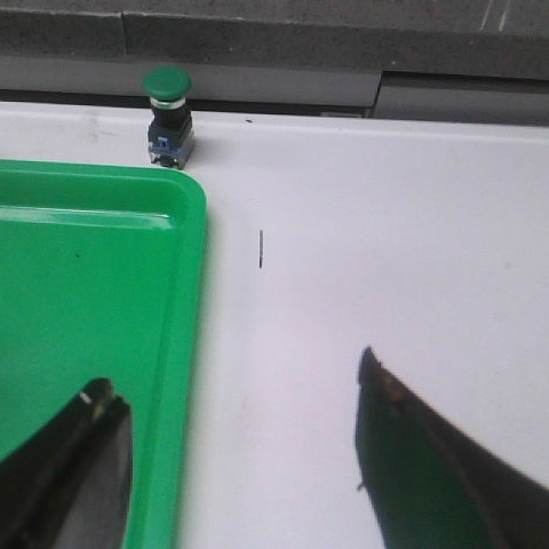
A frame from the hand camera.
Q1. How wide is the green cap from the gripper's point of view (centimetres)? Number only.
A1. 3.7

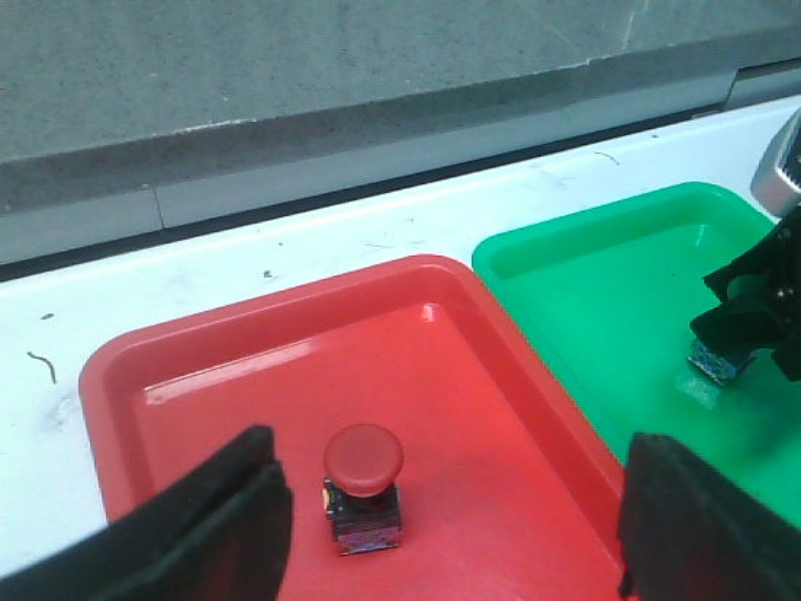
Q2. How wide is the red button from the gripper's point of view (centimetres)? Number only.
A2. 3.7

